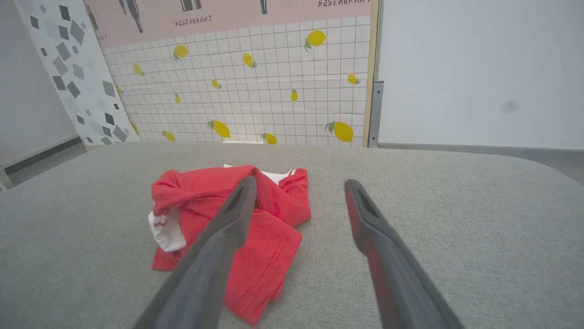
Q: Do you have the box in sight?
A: no
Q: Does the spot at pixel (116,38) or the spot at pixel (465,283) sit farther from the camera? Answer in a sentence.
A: Looking at the spot at pixel (116,38) and the spot at pixel (465,283), the one further back is the spot at pixel (116,38).
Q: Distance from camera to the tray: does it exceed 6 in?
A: I can't spot any tray.
